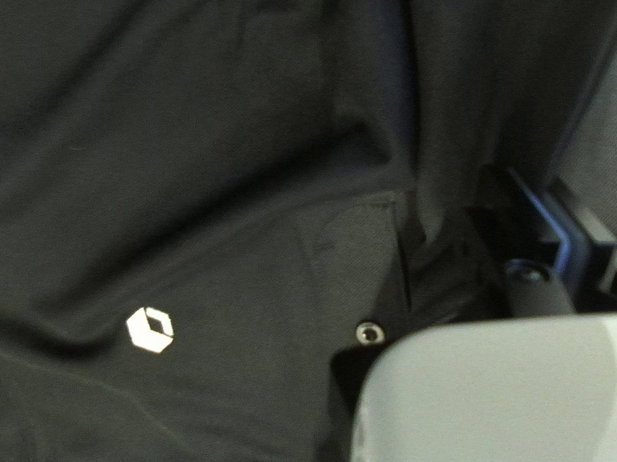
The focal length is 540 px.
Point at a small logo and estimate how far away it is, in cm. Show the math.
Location: (150, 340)
Edge pixels: (127, 321), (172, 336)
Apparent size = sqrt((172 - 127)**2 + (336 - 321)**2) = 47 px
Real size ~ 2.1 cm
Distance = focal length * real size / apparent size = 540 * 2.1 / 47 = 24.1 cm
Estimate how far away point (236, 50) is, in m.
0.18
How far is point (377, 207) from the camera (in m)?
0.19
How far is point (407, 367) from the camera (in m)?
0.07
